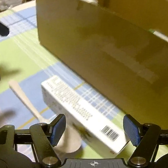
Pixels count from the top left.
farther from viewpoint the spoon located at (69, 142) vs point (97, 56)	point (97, 56)
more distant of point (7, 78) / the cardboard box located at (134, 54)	point (7, 78)
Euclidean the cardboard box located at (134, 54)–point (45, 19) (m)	0.177
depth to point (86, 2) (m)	0.157
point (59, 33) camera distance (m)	0.231
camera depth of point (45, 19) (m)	0.245
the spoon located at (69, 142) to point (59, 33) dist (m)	0.166
